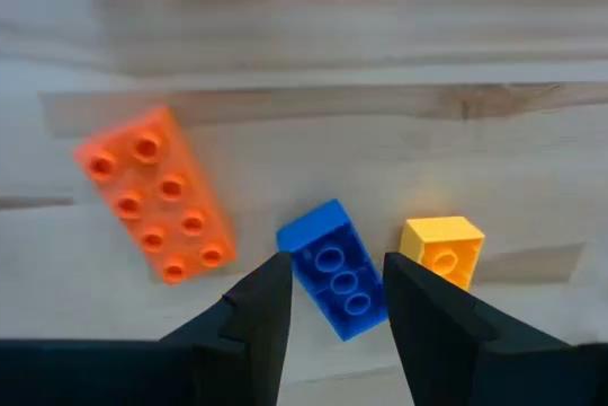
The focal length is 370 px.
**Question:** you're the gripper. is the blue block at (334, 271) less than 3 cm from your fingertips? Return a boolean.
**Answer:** False

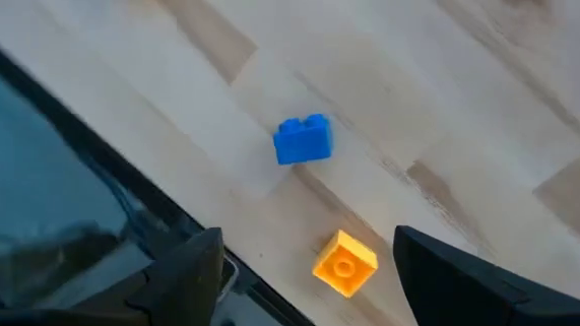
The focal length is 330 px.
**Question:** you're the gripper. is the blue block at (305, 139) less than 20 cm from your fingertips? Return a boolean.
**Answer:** True

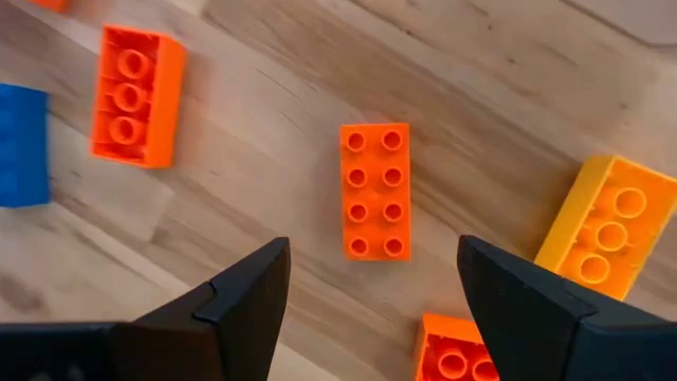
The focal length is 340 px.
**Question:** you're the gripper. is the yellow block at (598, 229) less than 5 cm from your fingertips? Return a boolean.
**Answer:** False

